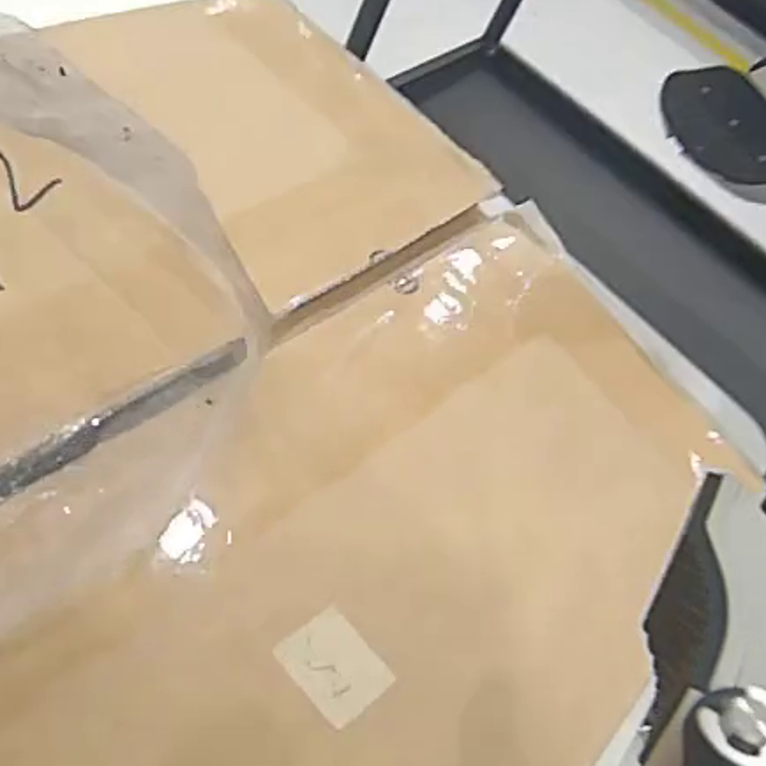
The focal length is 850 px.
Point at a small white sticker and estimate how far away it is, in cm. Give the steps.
Pixel: (332, 671)
Edges: (300, 626), (369, 706)
Span in pixels = sqrt((369 - 300)^2 + (706 - 626)^2) = 106 px
Physical span: about 2.1 cm
Depth = focal length * physical span / span in pixels = 850 * 2.1 / 106 = 16.8 cm
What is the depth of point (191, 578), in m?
0.167
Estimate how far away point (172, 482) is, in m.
0.177
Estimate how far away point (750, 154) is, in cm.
28.4
